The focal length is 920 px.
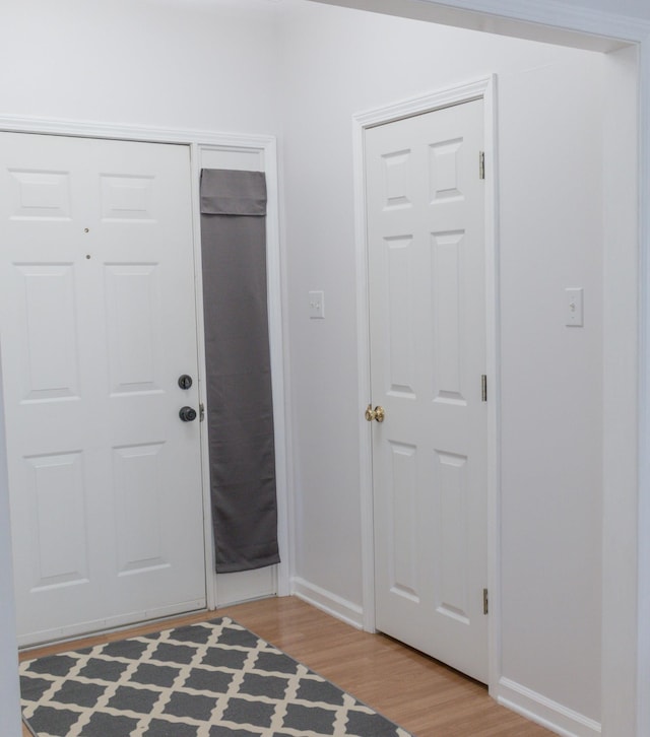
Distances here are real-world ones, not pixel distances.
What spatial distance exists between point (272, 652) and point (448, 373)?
1292mm

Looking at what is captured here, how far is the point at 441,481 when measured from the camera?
10.9 ft

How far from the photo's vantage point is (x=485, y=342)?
307cm

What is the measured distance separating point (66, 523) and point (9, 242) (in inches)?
44.9

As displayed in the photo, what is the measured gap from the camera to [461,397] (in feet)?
10.5

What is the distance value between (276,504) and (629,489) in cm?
203

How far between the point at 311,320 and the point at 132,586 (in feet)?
4.48

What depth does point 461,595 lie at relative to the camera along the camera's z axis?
328 centimetres

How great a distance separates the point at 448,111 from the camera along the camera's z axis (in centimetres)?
314

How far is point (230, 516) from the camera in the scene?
4.06 meters

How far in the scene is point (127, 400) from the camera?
3832 millimetres

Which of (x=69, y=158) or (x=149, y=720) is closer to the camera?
(x=149, y=720)

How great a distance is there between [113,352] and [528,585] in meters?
1.90

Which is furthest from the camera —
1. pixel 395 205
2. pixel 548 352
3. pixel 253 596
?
pixel 253 596

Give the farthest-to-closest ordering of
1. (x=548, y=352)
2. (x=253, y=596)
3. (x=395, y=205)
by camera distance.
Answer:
(x=253, y=596), (x=395, y=205), (x=548, y=352)

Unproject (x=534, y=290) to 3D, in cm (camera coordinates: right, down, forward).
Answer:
(65, -24, 285)

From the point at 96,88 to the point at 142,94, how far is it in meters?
0.19

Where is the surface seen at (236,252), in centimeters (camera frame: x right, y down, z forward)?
(-39, -51, 400)

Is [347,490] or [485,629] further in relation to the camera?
[347,490]

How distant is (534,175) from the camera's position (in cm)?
282

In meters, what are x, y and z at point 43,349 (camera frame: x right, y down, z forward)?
(-1.12, -0.07, 3.64)

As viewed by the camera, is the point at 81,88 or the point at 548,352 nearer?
the point at 548,352

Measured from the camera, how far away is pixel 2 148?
353 cm
